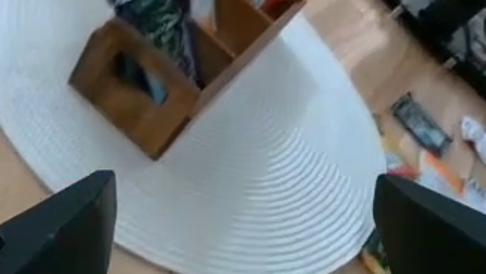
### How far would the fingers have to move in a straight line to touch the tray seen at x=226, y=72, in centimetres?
~22.8 cm.

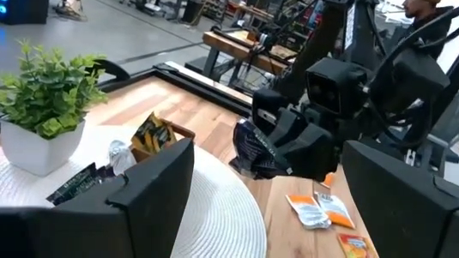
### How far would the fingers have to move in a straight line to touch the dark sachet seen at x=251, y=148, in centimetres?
~13.2 cm.

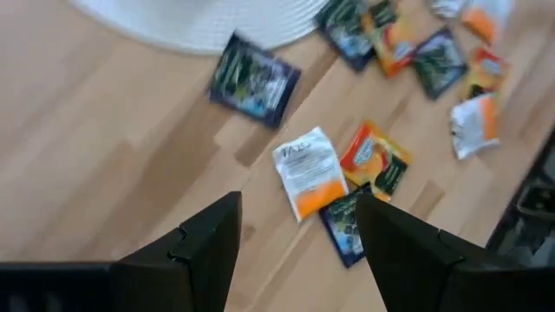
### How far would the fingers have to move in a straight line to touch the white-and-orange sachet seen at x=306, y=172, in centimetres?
~17.4 cm.

